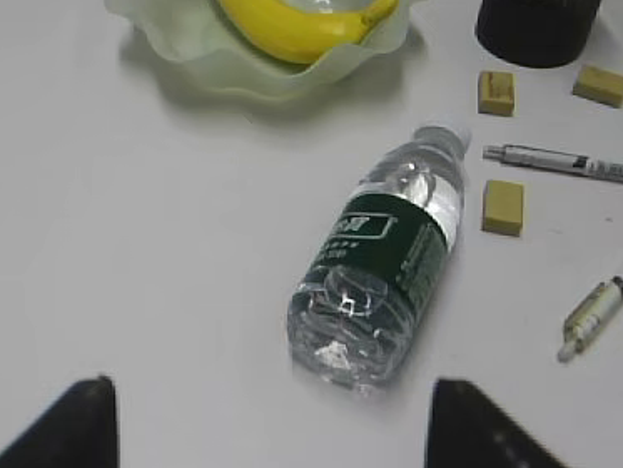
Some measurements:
> How far away from the viewer does the point at column 313, row 4 sit? (in centimetres) A rough figure will do. Leave out the unit.
62
> Quick one: the point at column 541, row 107 nearer the lens than the point at column 121, row 209?
no
> How far away from the viewer does the point at column 510, row 178 sit? (in centimetres) A rough figure will do. Leave out the unit.
51
> What is the Euclidean distance between the point at column 99, row 279 and the point at column 510, row 178? (in centimetres) A rough figure will do. Leave out the unit.
25
